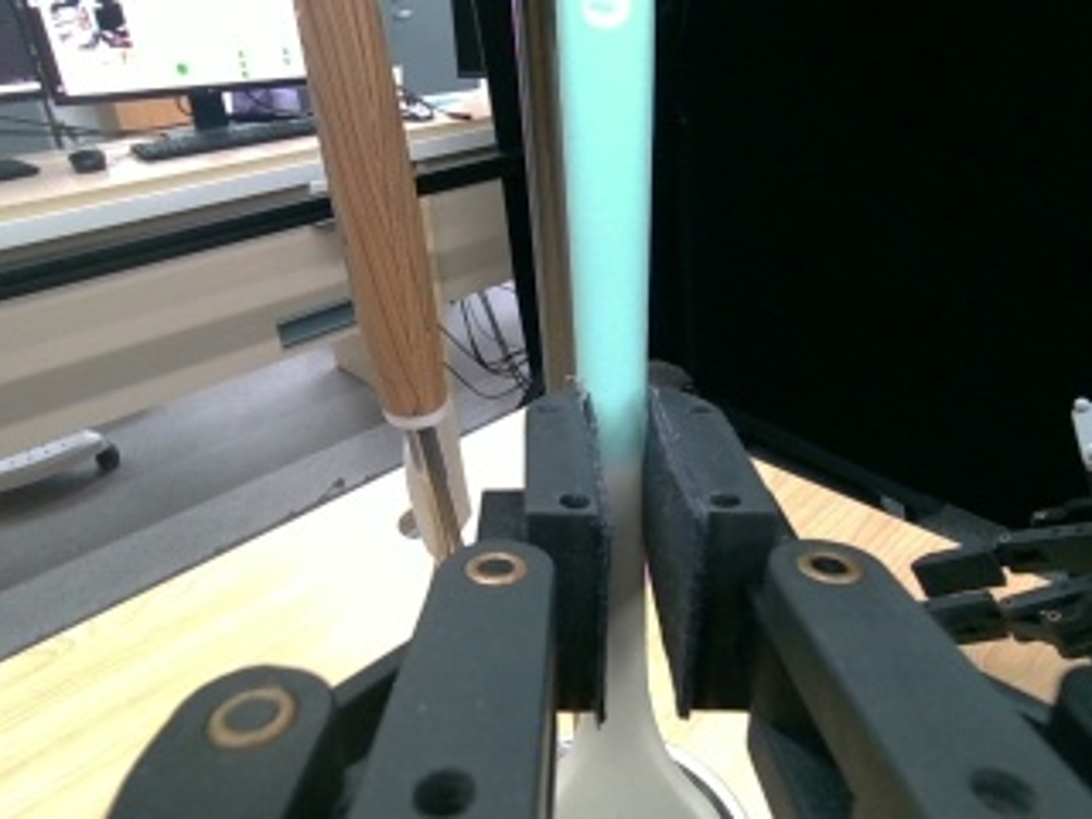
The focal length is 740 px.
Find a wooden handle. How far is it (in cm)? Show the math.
Location: (336, 39)
Edge pixels: (337, 213), (414, 197)
Span in the image = √((414 − 337)² + (213 − 197)²) = 79 px
Actual span ≈ 1.6 cm
Distance = focal length × actual span ÷ span in the image = 740 × 1.6 ÷ 79 = 15.0 cm
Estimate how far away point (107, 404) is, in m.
1.378
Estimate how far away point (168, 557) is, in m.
1.522
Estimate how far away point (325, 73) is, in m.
0.141
